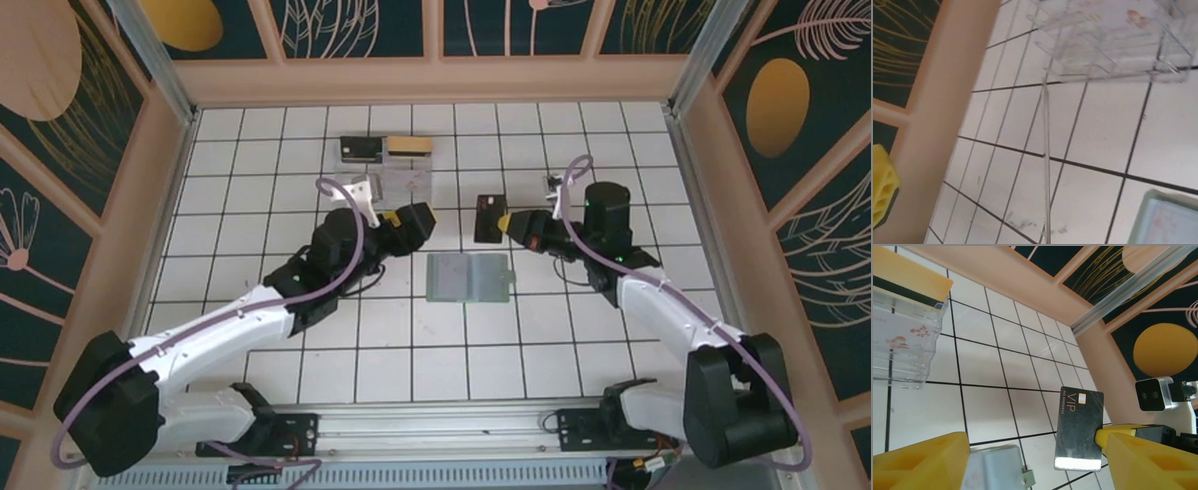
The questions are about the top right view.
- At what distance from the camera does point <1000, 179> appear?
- 520 mm
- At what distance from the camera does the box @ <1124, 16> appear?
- 319 mm
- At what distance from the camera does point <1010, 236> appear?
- 446 mm
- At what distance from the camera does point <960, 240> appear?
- 572 mm
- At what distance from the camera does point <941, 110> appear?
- 785 mm
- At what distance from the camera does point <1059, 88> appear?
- 461 mm
